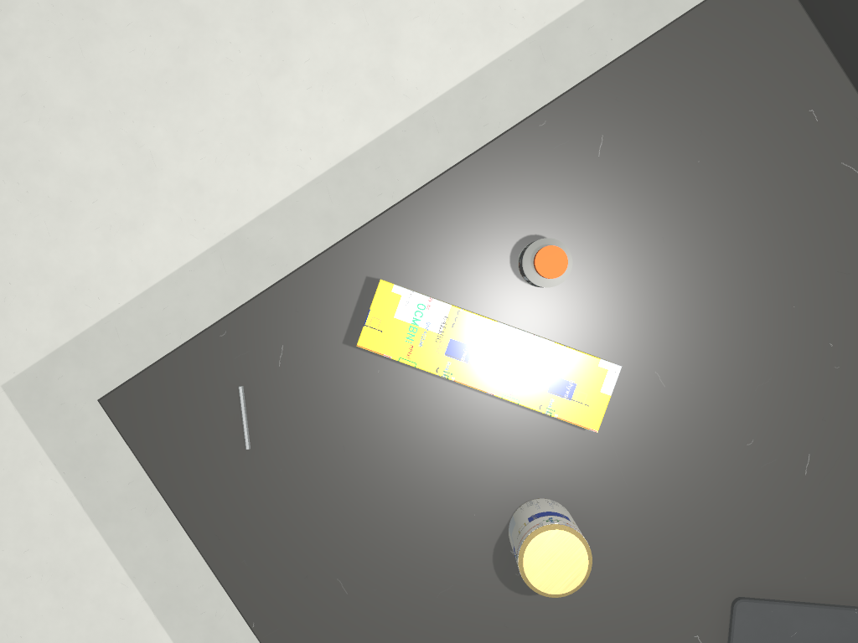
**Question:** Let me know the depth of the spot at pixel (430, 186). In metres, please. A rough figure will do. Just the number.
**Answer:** 1.06

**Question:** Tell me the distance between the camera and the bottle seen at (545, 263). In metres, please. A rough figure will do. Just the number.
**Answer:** 0.97

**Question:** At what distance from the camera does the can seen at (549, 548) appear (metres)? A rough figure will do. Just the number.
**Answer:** 0.95

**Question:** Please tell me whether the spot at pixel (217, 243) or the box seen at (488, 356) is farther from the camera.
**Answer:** spot at pixel (217, 243)

